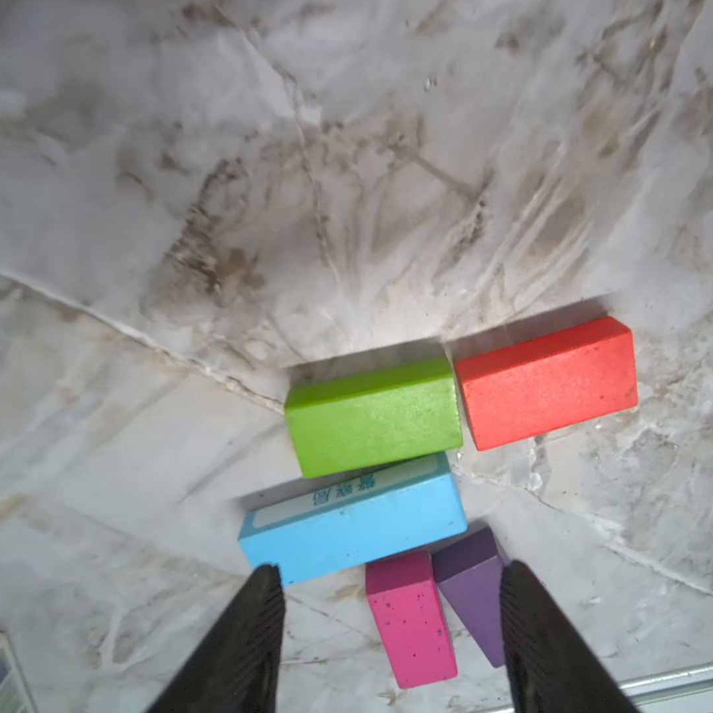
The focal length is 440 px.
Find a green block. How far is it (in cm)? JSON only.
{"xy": [376, 418], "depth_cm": 15.5}
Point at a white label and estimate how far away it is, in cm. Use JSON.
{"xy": [337, 495], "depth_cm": 17.4}
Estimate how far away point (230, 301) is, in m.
0.153
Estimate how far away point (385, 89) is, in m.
0.133
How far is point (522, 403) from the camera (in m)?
0.157
